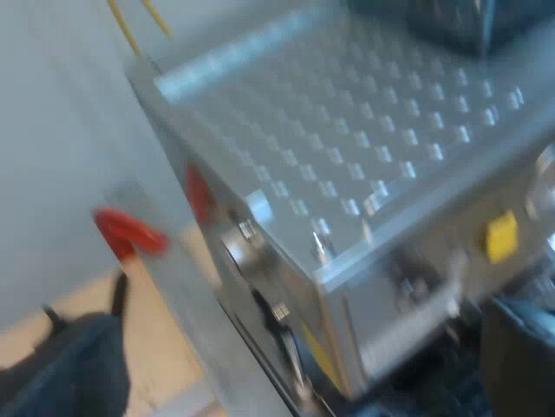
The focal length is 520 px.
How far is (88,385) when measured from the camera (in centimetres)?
10.1

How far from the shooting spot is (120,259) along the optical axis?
28.75 inches

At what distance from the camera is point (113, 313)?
2.160ft

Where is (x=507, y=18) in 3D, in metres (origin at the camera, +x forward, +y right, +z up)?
(0.310, 0.130, 0.119)

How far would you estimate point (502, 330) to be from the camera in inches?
4.22

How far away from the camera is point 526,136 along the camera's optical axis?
0.850ft

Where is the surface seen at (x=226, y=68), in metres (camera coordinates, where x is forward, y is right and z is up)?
(0.372, -0.041, 0.108)

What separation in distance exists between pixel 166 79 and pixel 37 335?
0.443 metres

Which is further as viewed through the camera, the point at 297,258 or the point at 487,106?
the point at 487,106

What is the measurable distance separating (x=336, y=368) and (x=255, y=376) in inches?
9.83

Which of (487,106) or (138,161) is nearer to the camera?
(487,106)

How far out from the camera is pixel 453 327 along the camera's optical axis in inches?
13.35

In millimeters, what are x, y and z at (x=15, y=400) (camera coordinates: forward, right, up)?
(81, -41, -27)

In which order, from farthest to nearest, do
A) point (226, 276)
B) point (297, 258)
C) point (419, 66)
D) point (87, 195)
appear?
point (87, 195), point (226, 276), point (419, 66), point (297, 258)

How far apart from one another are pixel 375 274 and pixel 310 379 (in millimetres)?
261

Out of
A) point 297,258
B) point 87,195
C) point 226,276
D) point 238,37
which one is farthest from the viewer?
point 87,195

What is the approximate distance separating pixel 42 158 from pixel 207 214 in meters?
0.644

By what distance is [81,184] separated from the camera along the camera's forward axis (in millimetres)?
961

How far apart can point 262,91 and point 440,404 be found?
0.982 feet

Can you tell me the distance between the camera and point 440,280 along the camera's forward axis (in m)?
0.273

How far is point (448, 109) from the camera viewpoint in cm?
28.9

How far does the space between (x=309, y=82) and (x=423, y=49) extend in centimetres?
7.6
